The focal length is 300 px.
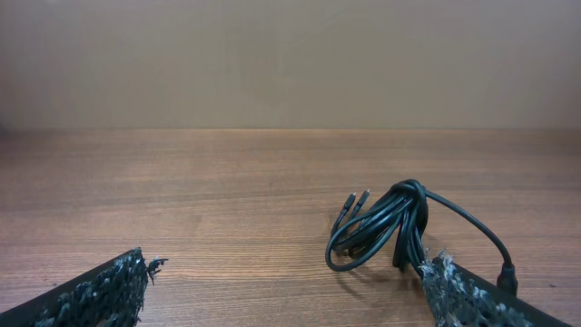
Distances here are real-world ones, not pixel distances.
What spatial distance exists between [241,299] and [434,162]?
402 mm

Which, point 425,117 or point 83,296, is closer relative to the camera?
point 83,296

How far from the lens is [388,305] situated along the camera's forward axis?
27.2 centimetres

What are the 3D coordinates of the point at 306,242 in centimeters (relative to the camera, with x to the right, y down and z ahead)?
(1.8, 9.0, 34.1)

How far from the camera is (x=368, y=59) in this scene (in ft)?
1.857

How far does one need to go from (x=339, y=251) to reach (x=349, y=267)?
4.9 centimetres

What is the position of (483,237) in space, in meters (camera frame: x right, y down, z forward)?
(0.232, 0.088, 0.352)

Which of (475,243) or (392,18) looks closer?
(475,243)

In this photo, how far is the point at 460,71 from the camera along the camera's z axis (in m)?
0.582

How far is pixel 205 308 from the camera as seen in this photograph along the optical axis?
26.6 centimetres

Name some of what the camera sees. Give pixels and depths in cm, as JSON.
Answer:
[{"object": "plain beige wall", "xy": [290, 63], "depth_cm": 56.4}]

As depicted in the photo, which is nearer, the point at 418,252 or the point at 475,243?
the point at 418,252

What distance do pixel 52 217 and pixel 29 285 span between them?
109 millimetres

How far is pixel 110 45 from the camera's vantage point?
53.5 cm

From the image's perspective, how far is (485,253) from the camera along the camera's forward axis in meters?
0.330

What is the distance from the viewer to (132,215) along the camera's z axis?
1.221 feet

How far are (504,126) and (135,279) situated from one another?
0.773 m

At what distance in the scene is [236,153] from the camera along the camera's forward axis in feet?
1.719
